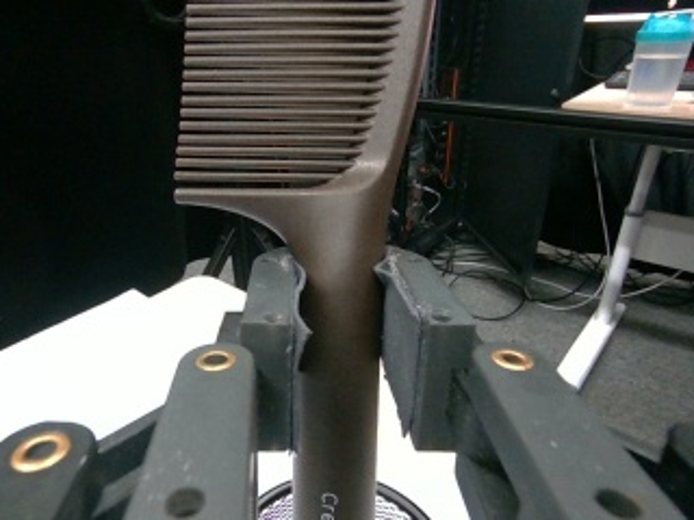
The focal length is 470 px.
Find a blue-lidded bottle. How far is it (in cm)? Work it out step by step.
Pixel: (658, 57)
Edge pixels: (637, 50), (683, 67)
Span in pixels = √((683 − 637)² + (67 − 50)²) = 49 px
Real span ≈ 8.5 cm
Depth = focal length × real span ÷ span in pixels = 470 × 8.5 ÷ 49 = 81.5 cm
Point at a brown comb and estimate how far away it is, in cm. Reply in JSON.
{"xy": [332, 185], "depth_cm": 9.3}
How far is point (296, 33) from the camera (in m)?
0.090
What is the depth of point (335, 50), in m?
0.091
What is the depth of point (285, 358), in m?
0.073
